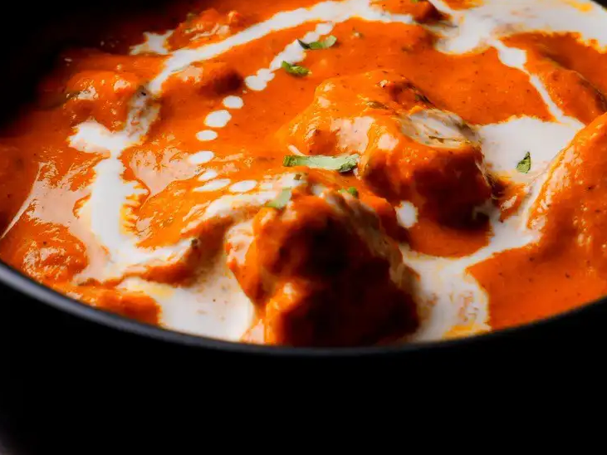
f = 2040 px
**Report the longest visible dimension of the green herb flake @ [323, 163].**
1.3 centimetres.

**From the camera, how far is the chicken piece @ [398, 143]?
[a] 70.8 centimetres
[b] 35.1 centimetres**
b

**How far from the chicken piece @ [398, 143] is the green herb flake @ [323, 163]?**
1.5 centimetres.

**how far away is the green herb flake @ [323, 163] from the camera in this shot
[a] 18.8 centimetres
[b] 35.9 centimetres**
b

